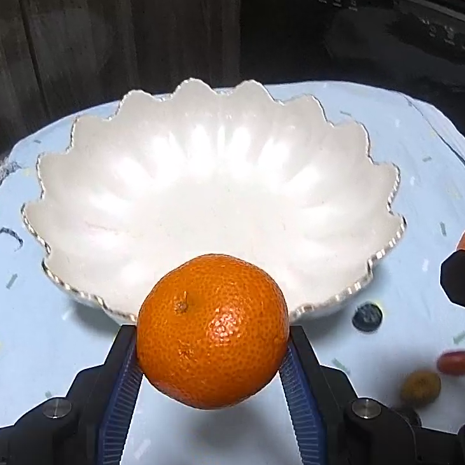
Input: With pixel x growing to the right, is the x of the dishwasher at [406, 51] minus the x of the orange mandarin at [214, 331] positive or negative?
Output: positive
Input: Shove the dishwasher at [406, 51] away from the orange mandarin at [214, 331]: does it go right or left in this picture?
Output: right
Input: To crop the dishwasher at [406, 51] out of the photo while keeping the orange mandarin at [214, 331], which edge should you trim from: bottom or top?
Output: top
